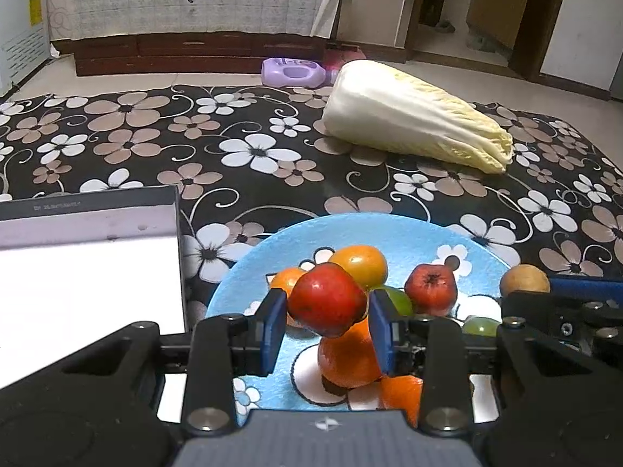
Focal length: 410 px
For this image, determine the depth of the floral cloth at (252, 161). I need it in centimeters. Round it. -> Roughly 37 centimeters
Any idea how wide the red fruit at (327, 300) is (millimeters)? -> Roughly 27 millimeters
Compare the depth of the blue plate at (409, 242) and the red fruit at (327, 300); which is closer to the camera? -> The red fruit
